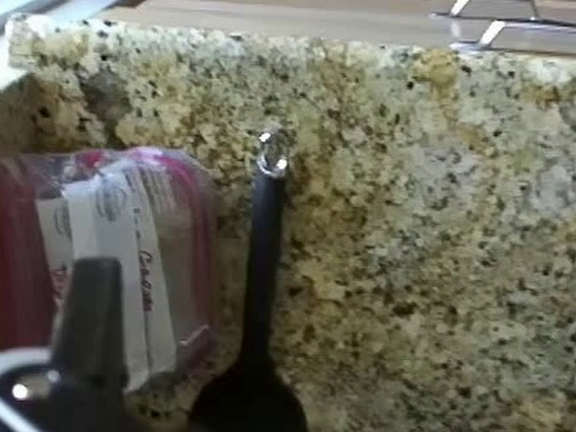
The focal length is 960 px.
(1) What's the depth of the spot at pixel column 473, row 310 in this frame in meters? Reply in plain English.
Solution: The spot at pixel column 473, row 310 sits about 0.697m away.
(2) Tell me how much more distant the spot at pixel column 538, row 413 is than the spot at pixel column 29, row 389. Report lengths in meters. Reply in plain English.
Solution: The spot at pixel column 538, row 413 is farther by 0.610m.
(3) What's the distance to the spot at pixel column 566, row 245 from the camera position in meters? Reply in plain English.
Solution: It's about 0.674m away.
(4) Camera distance of the spot at pixel column 128, row 160 in meters? Reply in plain English.
Solution: About 0.626m.
(5) camera to the spot at pixel column 166, row 55 distance pls
Report lengths in meters. Reply in plain English.
Solution: Around 0.646m.
(6) What's the distance from my viewpoint to the spot at pixel column 494, row 359 in meters? Reply in plain English.
Solution: About 0.709m.
